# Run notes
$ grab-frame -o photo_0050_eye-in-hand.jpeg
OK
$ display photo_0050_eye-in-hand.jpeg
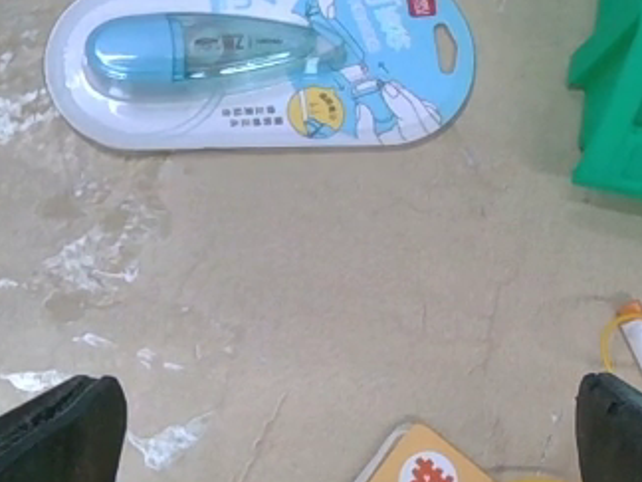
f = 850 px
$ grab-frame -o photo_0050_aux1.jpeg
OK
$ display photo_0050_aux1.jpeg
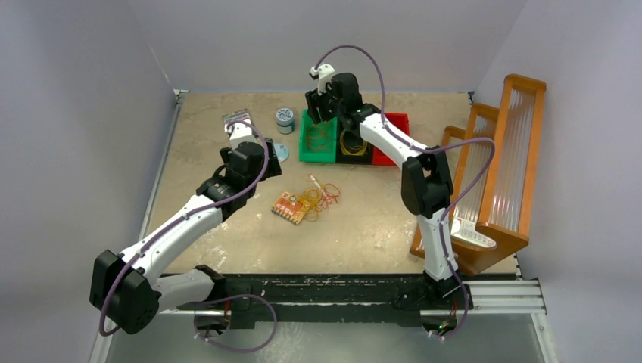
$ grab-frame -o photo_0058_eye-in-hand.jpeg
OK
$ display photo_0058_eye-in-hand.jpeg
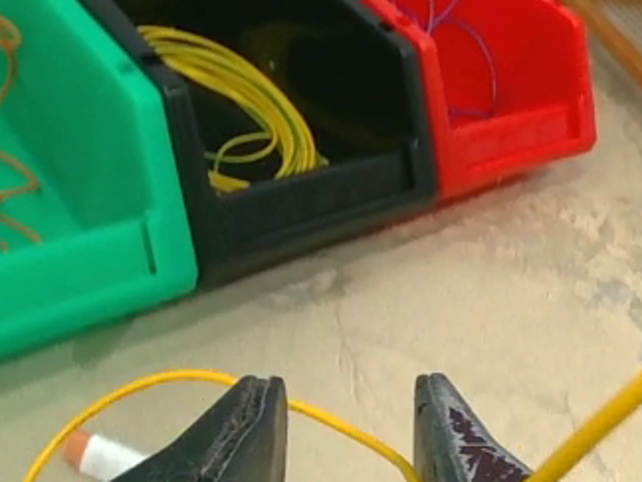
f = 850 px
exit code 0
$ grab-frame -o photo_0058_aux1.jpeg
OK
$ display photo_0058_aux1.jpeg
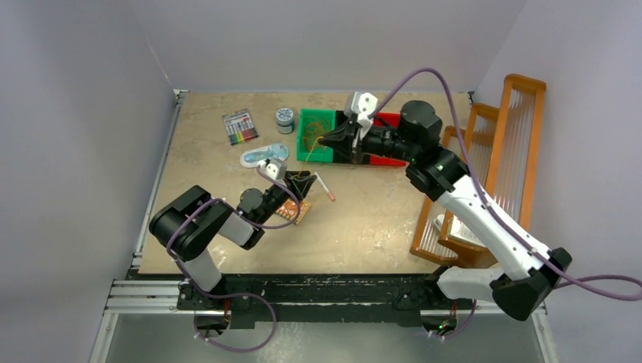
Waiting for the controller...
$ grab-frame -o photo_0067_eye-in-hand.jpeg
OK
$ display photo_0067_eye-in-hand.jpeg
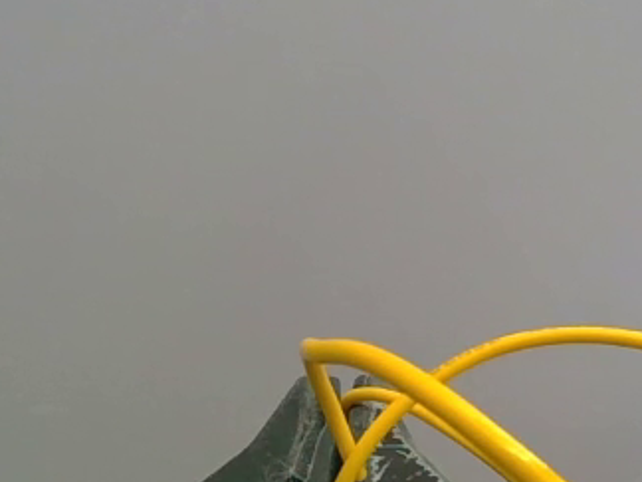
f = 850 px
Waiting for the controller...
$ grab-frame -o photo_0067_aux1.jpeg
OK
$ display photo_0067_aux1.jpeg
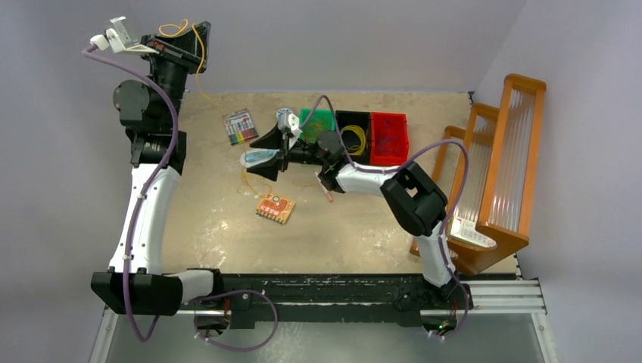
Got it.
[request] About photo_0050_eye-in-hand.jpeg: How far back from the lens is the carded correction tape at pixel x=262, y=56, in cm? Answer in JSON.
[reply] {"answer_cm": 32.7}
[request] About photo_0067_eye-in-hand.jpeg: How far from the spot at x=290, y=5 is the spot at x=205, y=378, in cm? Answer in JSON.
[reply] {"answer_cm": 27.0}
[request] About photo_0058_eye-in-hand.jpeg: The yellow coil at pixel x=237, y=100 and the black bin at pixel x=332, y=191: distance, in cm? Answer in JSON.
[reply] {"answer_cm": 11.3}
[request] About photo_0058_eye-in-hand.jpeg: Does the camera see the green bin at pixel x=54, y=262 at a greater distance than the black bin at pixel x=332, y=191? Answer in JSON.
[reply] {"answer": false}
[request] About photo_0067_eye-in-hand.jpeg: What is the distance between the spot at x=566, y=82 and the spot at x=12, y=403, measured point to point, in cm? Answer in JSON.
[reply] {"answer_cm": 45.1}
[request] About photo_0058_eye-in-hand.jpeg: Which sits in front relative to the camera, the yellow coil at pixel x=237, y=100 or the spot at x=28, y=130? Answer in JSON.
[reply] {"answer": "spot at x=28, y=130"}
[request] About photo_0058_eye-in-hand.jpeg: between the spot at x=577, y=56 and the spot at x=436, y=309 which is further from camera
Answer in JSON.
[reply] {"answer": "spot at x=577, y=56"}
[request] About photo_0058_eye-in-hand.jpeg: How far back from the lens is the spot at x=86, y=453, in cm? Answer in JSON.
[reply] {"answer_cm": 26.7}
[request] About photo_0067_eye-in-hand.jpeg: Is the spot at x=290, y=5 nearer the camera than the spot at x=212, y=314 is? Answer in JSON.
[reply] {"answer": true}
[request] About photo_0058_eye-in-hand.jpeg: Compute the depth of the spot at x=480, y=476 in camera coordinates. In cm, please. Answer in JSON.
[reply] {"answer_cm": 9.4}
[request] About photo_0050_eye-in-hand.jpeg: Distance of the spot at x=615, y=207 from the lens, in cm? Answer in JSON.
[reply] {"answer_cm": 34.8}
